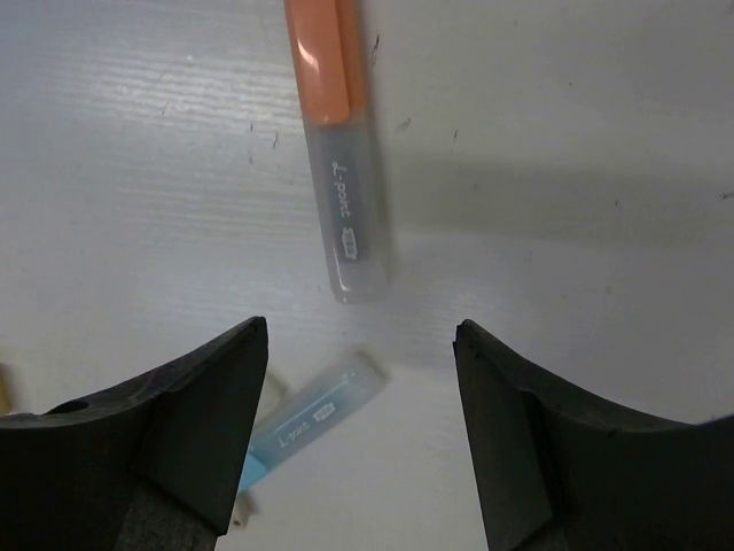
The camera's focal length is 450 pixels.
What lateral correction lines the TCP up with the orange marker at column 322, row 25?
Left 1.3 centimetres
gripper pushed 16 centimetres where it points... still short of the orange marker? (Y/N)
N
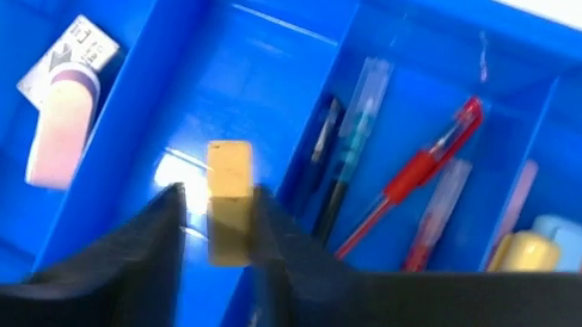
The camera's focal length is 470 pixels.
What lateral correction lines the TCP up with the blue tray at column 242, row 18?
Right 0.9 centimetres
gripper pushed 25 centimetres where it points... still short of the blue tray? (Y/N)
N
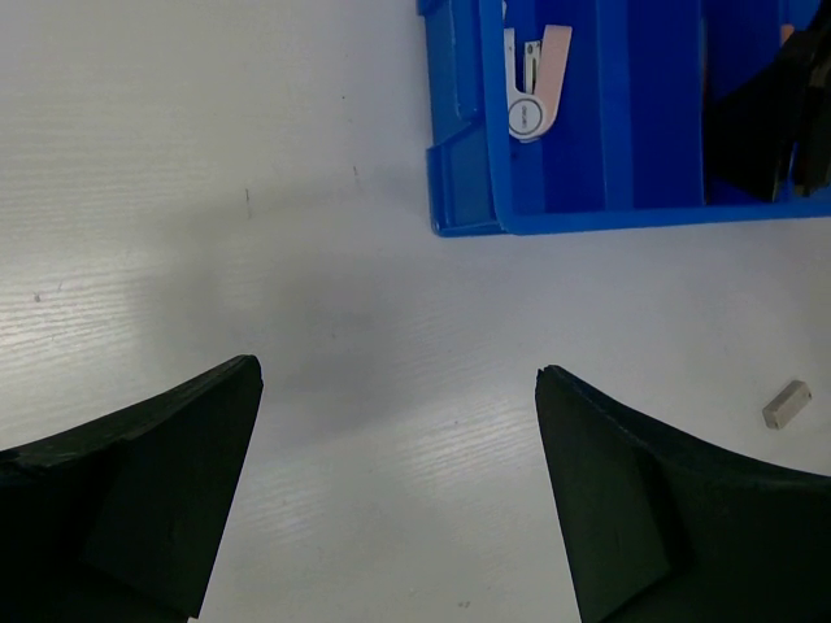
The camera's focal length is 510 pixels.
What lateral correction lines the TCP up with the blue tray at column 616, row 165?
Right 15.0 centimetres
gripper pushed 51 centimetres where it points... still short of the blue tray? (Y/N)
N
